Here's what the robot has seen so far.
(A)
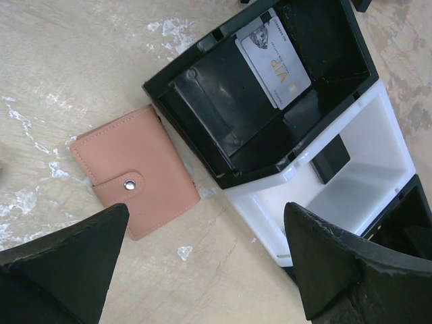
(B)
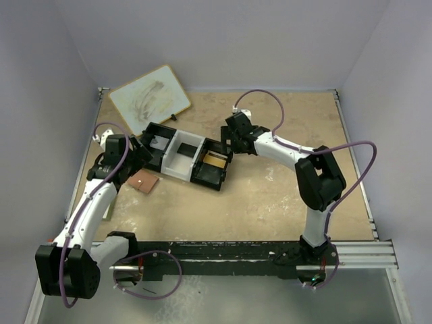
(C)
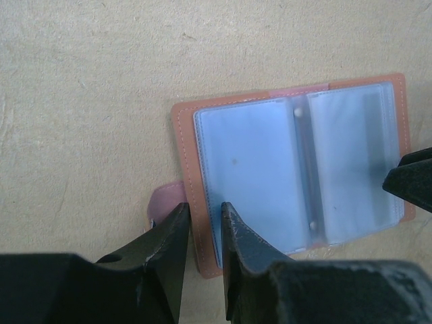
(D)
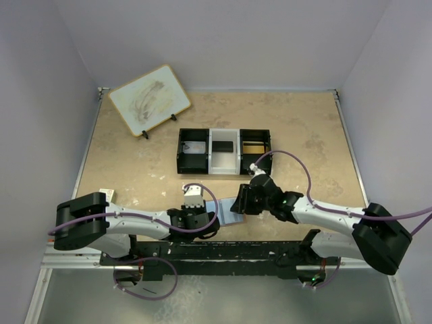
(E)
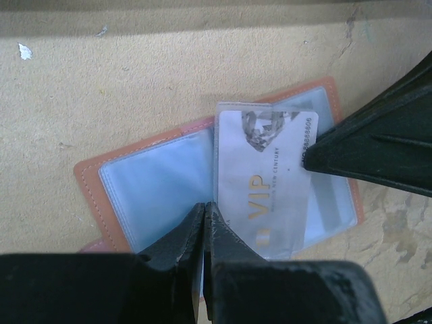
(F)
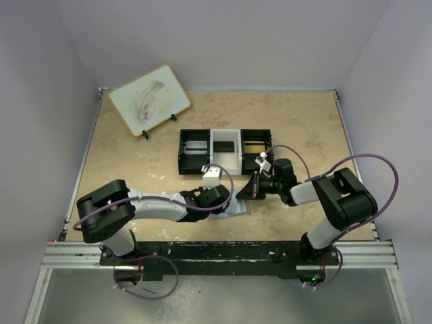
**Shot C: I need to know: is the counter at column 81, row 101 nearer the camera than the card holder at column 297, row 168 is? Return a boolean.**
true

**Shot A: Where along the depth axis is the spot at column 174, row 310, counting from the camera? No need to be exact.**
roughly 29 centimeters

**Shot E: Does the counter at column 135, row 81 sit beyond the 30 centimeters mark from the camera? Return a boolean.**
false

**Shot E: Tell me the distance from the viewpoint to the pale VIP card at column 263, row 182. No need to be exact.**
roughly 15 centimeters

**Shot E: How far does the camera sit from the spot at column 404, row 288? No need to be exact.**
roughly 21 centimeters

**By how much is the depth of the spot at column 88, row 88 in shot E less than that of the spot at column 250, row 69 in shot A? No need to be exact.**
14 centimeters

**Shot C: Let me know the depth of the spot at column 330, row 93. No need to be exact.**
roughly 16 centimeters

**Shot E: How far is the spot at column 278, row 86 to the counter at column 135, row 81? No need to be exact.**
roughly 8 centimeters

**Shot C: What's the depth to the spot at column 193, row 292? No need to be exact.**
roughly 16 centimeters

